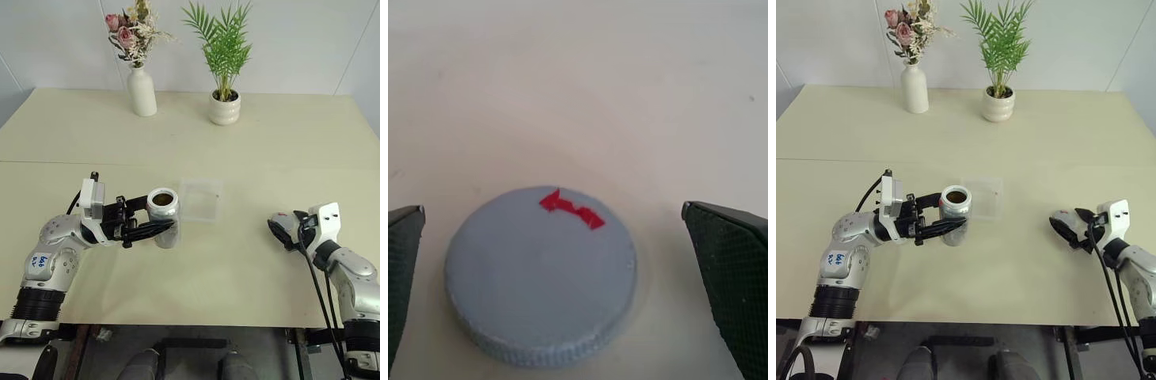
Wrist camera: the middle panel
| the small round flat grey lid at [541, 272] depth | 9 cm. |
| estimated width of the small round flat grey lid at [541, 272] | 4 cm. |
